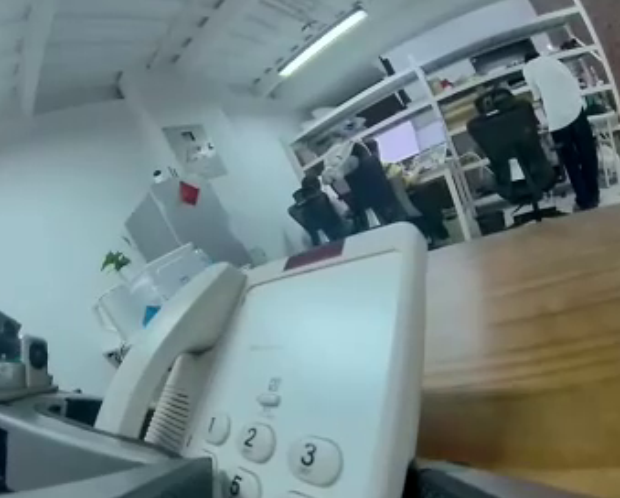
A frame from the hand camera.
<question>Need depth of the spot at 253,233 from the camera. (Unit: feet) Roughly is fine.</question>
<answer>9 ft.</answer>
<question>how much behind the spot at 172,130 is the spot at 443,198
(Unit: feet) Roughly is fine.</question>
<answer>2 ft.</answer>
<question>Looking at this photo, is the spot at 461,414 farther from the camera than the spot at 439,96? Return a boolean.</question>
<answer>False</answer>
